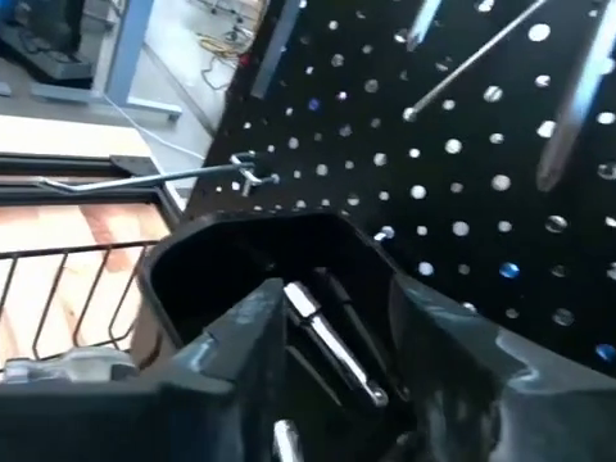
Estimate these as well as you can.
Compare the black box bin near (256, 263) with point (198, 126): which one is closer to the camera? The black box bin near (256, 263)
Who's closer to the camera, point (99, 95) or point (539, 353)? Point (539, 353)
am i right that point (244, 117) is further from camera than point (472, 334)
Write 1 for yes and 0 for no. 1
